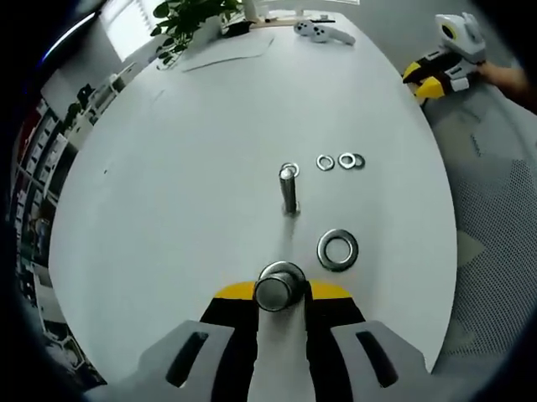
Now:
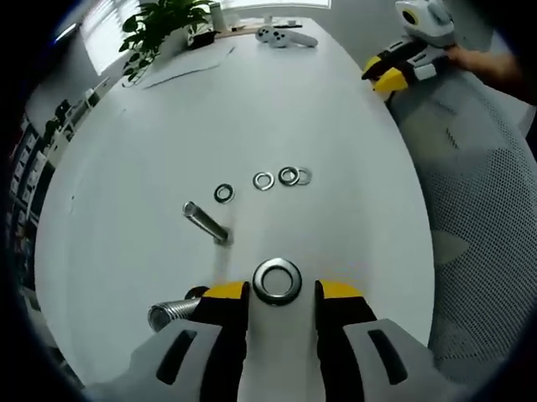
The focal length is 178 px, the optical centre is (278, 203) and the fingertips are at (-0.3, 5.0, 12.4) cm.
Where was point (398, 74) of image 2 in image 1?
[437, 84]
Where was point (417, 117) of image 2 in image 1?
[448, 122]
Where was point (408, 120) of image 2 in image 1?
[440, 124]
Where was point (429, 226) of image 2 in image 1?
[455, 226]
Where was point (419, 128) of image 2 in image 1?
[449, 133]
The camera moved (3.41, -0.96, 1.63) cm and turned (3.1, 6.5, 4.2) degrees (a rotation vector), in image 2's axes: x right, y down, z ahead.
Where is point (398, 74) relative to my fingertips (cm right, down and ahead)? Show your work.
Same point in image 1: (437, 84)
Lens distortion: too large to triangulate
Depth by eye ≈ 13.6 cm
Right of the camera ≈ 14.7 cm
Down from the camera ≈ -15.9 cm
Offset = (right, down, depth) - fingertips = (14.7, -15.9, 13.6) - (-0.3, 5.0, 12.4) = (15.0, -20.9, 1.2) cm
Would closing now pinch that exact spot? no
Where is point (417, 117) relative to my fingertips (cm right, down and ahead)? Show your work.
Same point in image 1: (448, 122)
Lens distortion: too large to triangulate
Depth by eye ≈ 16.8 cm
Right of the camera ≈ 19.3 cm
Down from the camera ≈ -12.0 cm
Offset = (right, down, depth) - fingertips = (19.3, -12.0, 16.8) - (-0.3, 5.0, 12.4) = (19.6, -17.0, 4.4) cm
Would closing now pinch that exact spot? no
